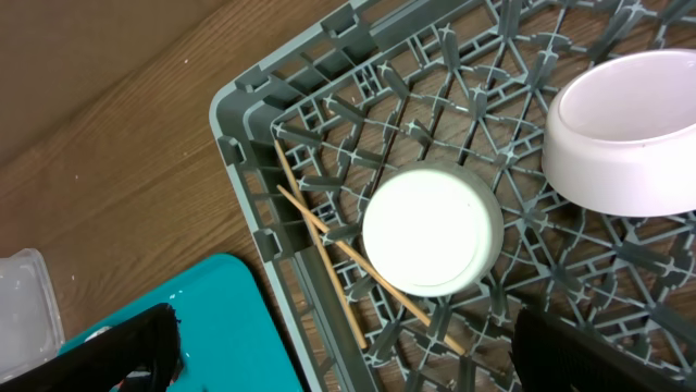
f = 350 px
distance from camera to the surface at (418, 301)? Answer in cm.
34 cm, roughly.
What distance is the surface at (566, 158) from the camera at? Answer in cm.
It's 23 cm away.
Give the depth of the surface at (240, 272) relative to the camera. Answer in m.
The surface at (240, 272) sits about 0.44 m away.
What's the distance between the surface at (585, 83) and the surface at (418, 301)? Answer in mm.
It's about 224 mm.
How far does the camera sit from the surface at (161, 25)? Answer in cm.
45 cm.
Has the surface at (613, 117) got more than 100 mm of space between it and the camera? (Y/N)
Y
